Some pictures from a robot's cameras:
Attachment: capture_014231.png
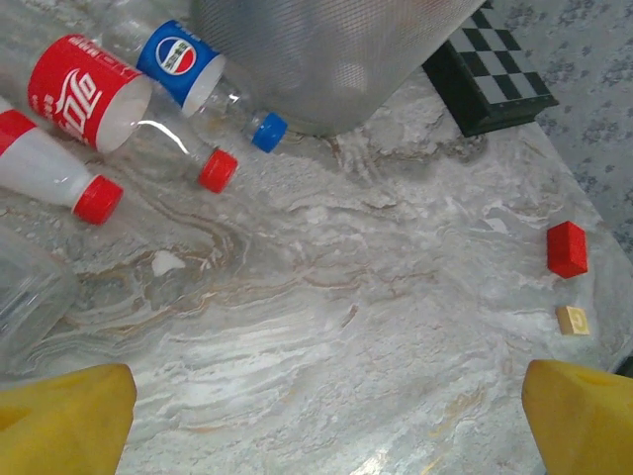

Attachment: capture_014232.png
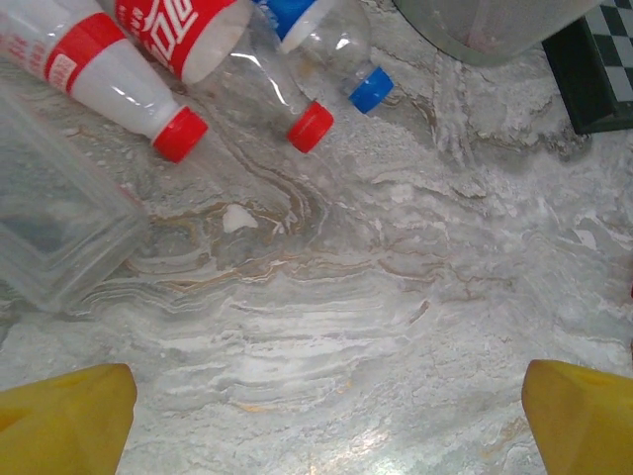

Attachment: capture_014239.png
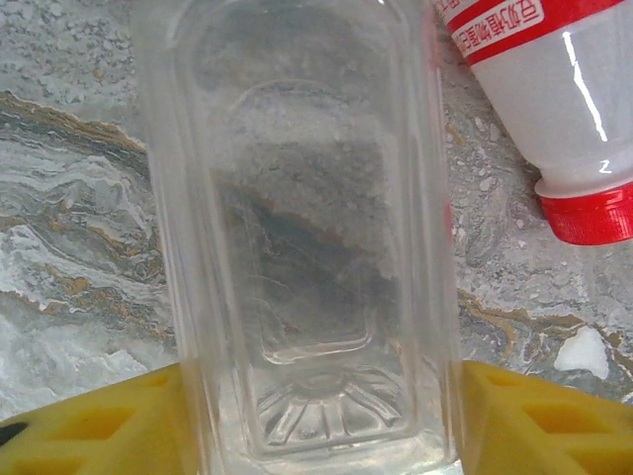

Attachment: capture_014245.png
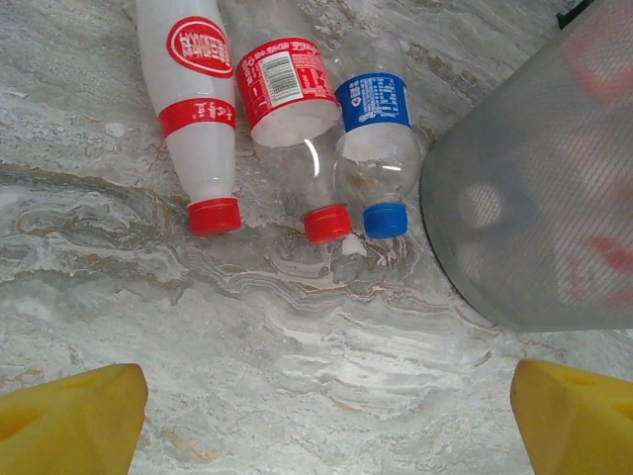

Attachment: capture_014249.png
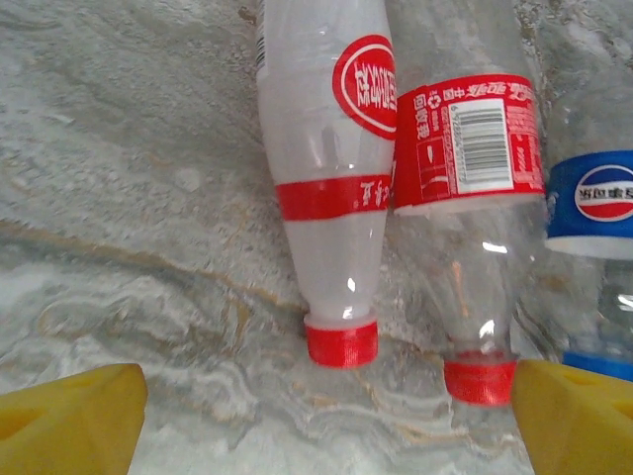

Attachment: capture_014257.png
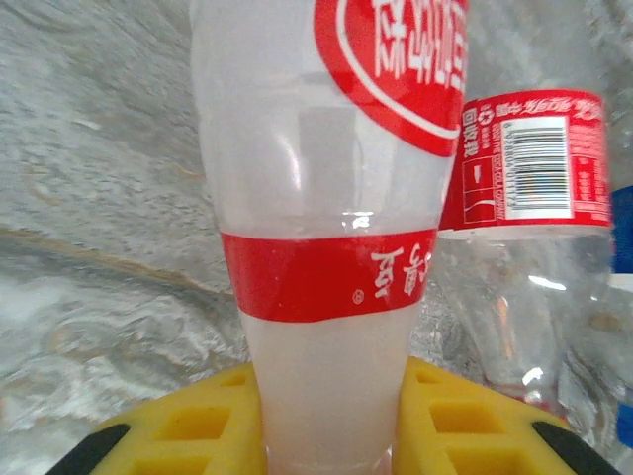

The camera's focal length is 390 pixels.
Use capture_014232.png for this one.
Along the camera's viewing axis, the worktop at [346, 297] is 10.4 in out.
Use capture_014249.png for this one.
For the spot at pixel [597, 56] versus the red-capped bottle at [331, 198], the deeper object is the spot at pixel [597, 56].
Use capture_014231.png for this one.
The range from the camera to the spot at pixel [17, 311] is 7.4 in.
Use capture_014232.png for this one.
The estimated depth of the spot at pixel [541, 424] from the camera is 3.4 in.
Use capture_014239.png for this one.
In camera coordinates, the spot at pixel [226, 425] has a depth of 5.1 in.
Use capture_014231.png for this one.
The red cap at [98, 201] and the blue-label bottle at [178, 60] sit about 4.6 in from each other.
